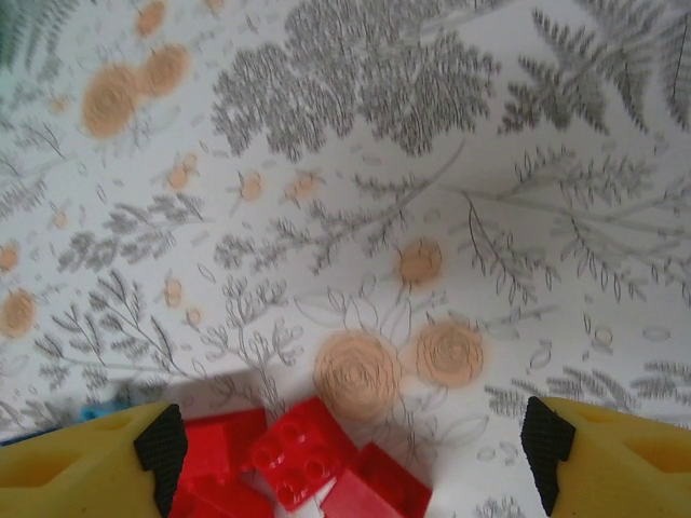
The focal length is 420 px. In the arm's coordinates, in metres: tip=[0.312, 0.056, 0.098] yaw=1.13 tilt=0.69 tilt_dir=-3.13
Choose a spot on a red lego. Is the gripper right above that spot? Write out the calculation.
Red lego: at (375, 486)
Going straight down, the gripper lands at: (423, 377)
Gap right in the image ≈ -0.013 m
Gap up in the image ≈ -0.034 m
Image right, in the arm's axes = (cos(yaw), sin(yaw)) = (cos(1.13), sin(1.13)) = (0.427, 0.904)
Image up, in the arm's axes = (-sin(yaw), cos(yaw)) = (-0.904, 0.427)
Move = gap right * image right + gap up * image up = -0.013 * (0.427, 0.904) + (-0.034) * (-0.904, 0.427) = (0.025, -0.026) m
New position = tip + move = (0.312, 0.056) + (0.025, -0.026) = (0.337, 0.030) m
Length of the move = sqrt(0.025^2 + (-0.026)^2) = 0.036 m
Lined up (within 0.02 m)? 0.036 >= 0.02, so no
